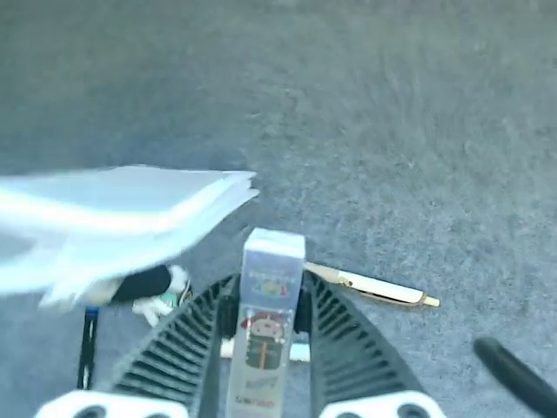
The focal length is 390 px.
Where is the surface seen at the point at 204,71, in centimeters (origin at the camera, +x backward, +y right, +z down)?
(-36.8, -7.8, -12.8)

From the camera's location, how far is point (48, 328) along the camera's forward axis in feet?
1.12

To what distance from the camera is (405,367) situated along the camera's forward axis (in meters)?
0.09

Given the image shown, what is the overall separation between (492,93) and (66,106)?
38.8cm

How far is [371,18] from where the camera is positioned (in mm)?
352

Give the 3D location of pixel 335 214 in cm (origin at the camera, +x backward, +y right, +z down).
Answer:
(-32.2, 3.8, 0.4)

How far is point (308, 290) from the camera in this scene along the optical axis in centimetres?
11.8

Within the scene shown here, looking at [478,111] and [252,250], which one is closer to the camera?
[252,250]

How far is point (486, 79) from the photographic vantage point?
1.064ft

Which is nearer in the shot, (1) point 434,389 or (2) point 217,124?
(1) point 434,389

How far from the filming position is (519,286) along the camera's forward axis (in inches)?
11.48

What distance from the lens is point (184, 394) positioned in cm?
7.9

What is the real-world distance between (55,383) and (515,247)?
0.39m

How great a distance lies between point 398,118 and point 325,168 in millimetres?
74

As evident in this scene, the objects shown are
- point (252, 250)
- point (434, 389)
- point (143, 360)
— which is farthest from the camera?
point (434, 389)

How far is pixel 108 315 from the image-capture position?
1.105ft

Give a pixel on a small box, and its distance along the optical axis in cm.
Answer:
(261, 348), 12.1 cm

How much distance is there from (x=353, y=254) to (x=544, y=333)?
0.478ft
